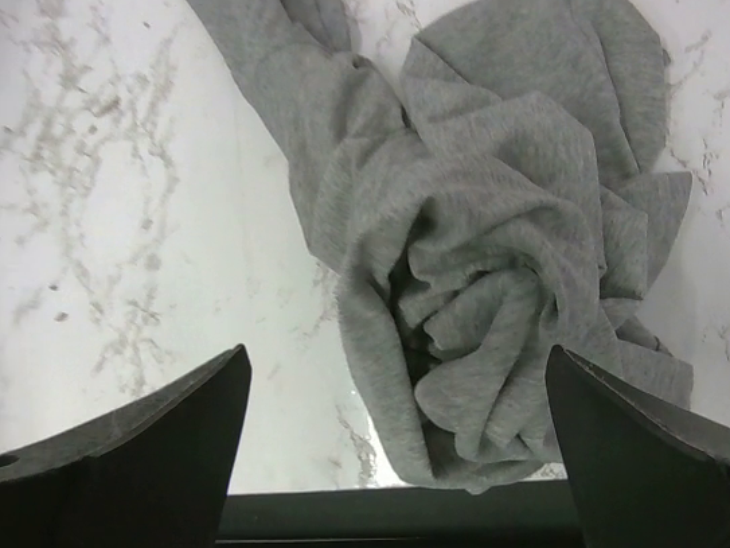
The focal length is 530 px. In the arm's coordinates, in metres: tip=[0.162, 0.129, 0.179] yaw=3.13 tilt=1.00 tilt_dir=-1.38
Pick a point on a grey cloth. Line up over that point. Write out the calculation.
Grey cloth: at (494, 221)
Spot straight below the gripper: (445, 358)
Offset right in the picture ≈ 0.023 m
Offset up in the picture ≈ 0.048 m
Picture right, in the arm's axes = (cos(yaw), sin(yaw)) = (cos(3.13), sin(3.13)) = (-1.000, 0.012)
Picture up, in the arm's axes = (-sin(yaw), cos(yaw)) = (-0.012, -1.000)
Move = offset right × picture right + offset up × picture up = 0.023 × (-1.000, 0.012) + 0.048 × (-0.012, -1.000) = (-0.024, -0.048) m
Target = tip + move = (0.162, 0.129) + (-0.024, -0.048) = (0.138, 0.081) m
Length of the move = √((-0.024)² + (-0.048)²) = 0.054 m
Lined up before moving (within 0.02 m)? 0.054 ≥ 0.02, so no
